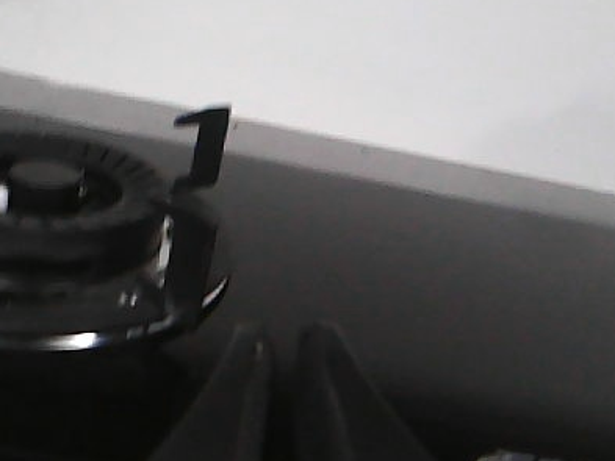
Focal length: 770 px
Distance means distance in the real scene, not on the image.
Point (395, 113) and point (129, 111): distance? Tell me briefly. From point (395, 113) to point (129, 111) it is 0.209 m.
Give the depth of point (129, 111) relative to the camera. Tell me briefly. The depth of point (129, 111) is 0.564 m.
I'd like the distance from the camera to point (517, 36). Tell me briefly. The depth of point (517, 36) is 0.590 m.
What is the depth value of point (449, 50)? Tell me briefly. Point (449, 50) lies at roughly 0.594 m from the camera.
camera to point (467, 88) distance pls
Tell me briefly. The z-distance from the camera to point (467, 88) is 0.607 m.
What's the depth to point (315, 25)? Tell me briefly. The distance between the lens and point (315, 25) is 0.582 m.
Please report the distance between the lens and point (395, 113). Tell me briefly. The camera's distance to point (395, 113) comes out to 0.615 m.
